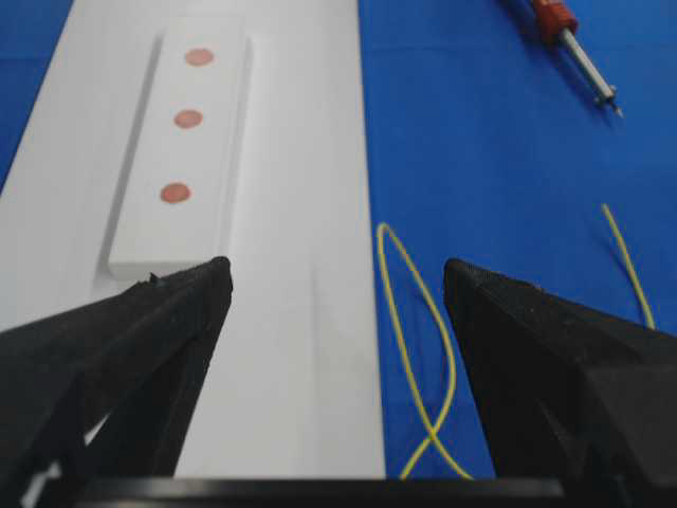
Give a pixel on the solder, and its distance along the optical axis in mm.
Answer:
(395, 319), 343 mm

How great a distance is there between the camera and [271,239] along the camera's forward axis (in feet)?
1.228

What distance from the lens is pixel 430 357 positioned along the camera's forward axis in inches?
13.36

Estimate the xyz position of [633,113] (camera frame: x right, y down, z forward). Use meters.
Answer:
(0.203, -0.090, 0.445)

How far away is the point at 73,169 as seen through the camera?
15.91 inches

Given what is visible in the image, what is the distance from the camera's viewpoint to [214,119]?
1.357 ft

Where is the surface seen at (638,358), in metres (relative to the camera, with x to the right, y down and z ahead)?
(0.039, 0.014, 0.083)

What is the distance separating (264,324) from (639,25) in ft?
1.219

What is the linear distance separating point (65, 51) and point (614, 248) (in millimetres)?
387

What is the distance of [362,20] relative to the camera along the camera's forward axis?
50.5 cm

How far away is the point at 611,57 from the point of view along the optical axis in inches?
18.82

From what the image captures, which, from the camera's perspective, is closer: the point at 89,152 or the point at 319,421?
the point at 319,421

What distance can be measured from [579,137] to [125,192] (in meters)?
0.286

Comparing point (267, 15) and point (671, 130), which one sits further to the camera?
point (267, 15)

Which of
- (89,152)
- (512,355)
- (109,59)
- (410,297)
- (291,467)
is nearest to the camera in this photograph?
(512,355)

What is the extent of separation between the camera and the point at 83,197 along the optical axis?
391 millimetres

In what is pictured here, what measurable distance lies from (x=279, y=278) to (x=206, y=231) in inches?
1.81

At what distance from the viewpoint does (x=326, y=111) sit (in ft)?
1.464

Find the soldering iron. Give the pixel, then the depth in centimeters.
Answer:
(571,43), 45.7 centimeters
